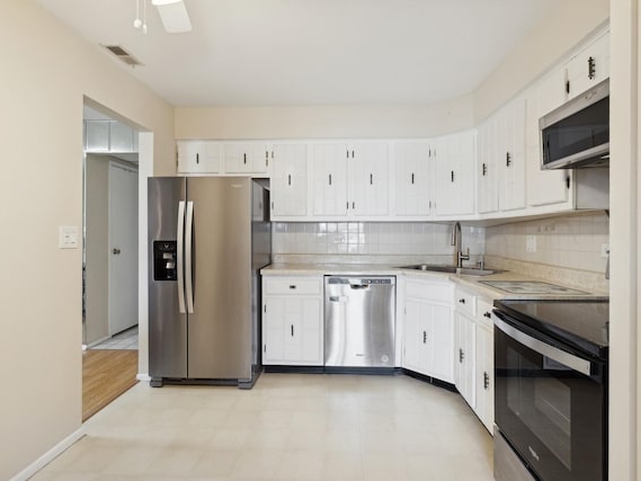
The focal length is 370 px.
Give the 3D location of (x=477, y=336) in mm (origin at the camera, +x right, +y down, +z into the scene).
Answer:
(987, 603, 2322)

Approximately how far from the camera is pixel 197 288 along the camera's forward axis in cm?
297

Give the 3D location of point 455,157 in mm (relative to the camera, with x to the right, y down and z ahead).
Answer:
(1203, -741, 3278)

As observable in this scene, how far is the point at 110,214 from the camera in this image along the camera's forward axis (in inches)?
177

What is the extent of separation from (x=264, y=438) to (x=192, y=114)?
2910mm

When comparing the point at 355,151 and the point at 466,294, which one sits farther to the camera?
the point at 355,151

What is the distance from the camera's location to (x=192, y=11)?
2045 millimetres

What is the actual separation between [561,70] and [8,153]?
2.85 meters

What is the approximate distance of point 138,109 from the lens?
2.95 meters

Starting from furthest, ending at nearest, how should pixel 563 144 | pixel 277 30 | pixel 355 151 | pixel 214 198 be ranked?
pixel 355 151, pixel 214 198, pixel 277 30, pixel 563 144

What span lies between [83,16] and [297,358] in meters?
2.79

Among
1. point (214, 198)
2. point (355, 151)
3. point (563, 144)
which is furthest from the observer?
point (355, 151)

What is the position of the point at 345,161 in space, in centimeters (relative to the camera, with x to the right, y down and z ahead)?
(24, -75, 353)

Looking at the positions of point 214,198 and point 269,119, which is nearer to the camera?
point 214,198

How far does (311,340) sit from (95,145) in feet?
9.99

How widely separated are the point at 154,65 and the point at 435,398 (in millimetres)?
3207

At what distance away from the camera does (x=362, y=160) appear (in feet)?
11.5

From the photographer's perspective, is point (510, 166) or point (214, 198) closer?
point (510, 166)

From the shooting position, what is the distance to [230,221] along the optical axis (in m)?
2.96

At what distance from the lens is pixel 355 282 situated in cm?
320

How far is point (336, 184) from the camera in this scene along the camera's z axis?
353 centimetres

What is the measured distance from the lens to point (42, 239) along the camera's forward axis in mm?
1998

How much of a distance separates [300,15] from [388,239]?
228 cm
